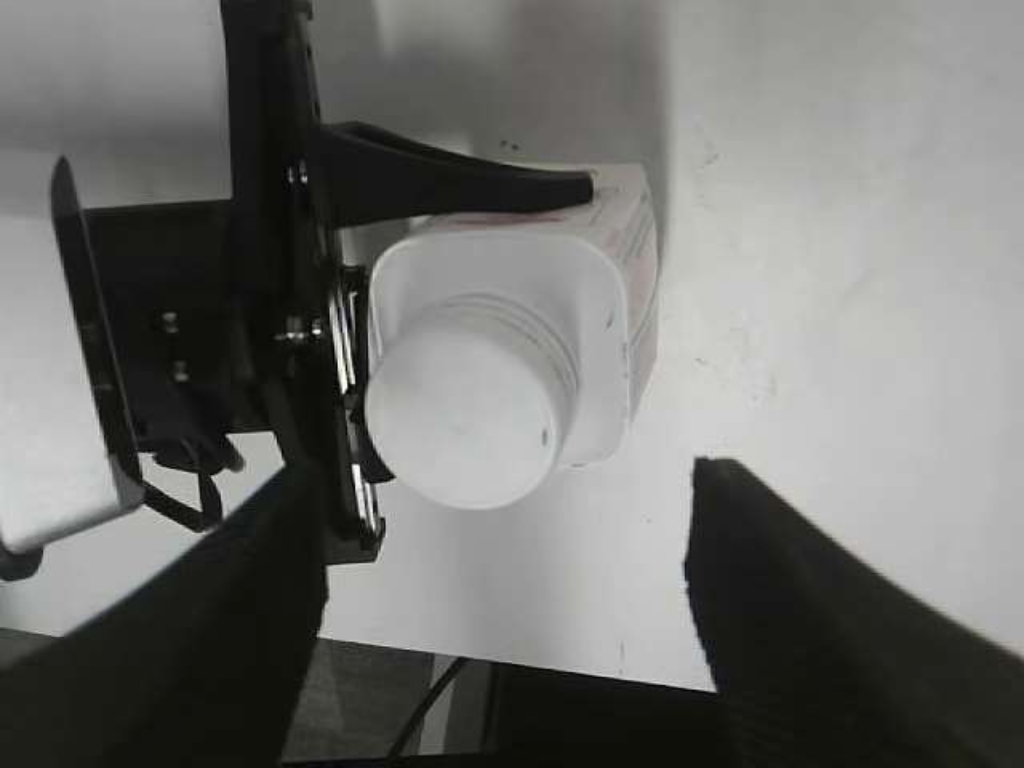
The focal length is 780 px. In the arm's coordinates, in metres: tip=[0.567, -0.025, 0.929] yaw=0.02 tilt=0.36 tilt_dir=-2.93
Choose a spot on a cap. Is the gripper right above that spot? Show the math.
Cap: at (466, 420)
Where the gripper would land: (566, 408)
Error right in the image ≈ -0.018 m
Error up in the image ≈ -0.003 m
Image right, in the arm's axes = (cos(yaw), sin(yaw)) = (cos(0.02), sin(0.02)) = (1.000, 0.020)
Image up, in the arm's axes = (-sin(yaw), cos(yaw)) = (-0.020, 1.000)
Move = error right × image right + error up × image up = -0.018 × (1.000, 0.020) + (-0.003) × (-0.020, 1.000) = (-0.018, -0.003) m
Goal = tip + move = (0.567, -0.025) + (-0.018, -0.003) = (0.549, -0.028) m
Distance to move = √((-0.018)² + (-0.003)²) = 0.018 m
Lined up (within 0.02 m)? 0.018 < 0.02, so yes
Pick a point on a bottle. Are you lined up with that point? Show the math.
Bottle: at (616, 306)
Where the gripper would land: (566, 408)
Error right in the image ≈ 0.003 m
Error up in the image ≈ 0.011 m
Image right, in the arm's axes = (cos(yaw), sin(yaw)) = (cos(0.02), sin(0.02)) = (1.000, 0.020)
Image up, in the arm's axes = (-sin(yaw), cos(yaw)) = (-0.020, 1.000)
Move = error right × image right + error up × image up = 0.003 × (1.000, 0.020) + 0.011 × (-0.020, 1.000) = (0.003, 0.011) m
Goal = tip + move = (0.567, -0.025) + (0.003, 0.011) = (0.570, -0.014) m
Distance to move = √(0.003² + 0.011²) = 0.011 m
Lined up (within 0.02 m)? 0.011 < 0.02, so yes
